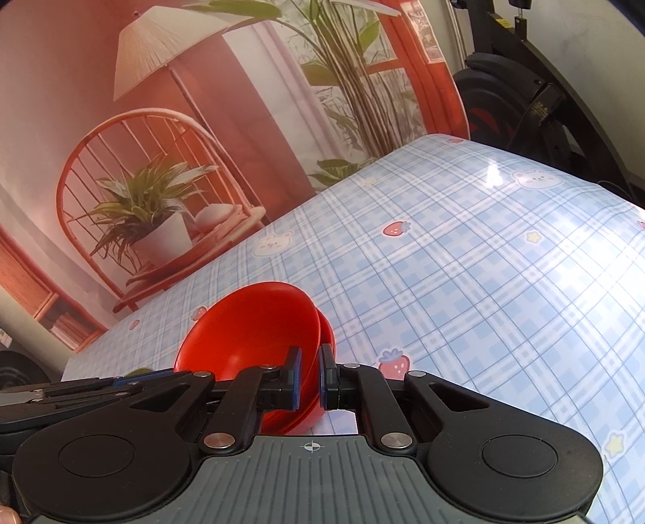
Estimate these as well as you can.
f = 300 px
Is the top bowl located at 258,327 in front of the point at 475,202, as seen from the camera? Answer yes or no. Yes.
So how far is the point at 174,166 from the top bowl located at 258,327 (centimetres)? 44.9
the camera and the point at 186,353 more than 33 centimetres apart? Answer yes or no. No.
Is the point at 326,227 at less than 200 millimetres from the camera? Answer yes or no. No.
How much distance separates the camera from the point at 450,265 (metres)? 0.244
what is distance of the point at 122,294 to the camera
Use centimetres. 64.2
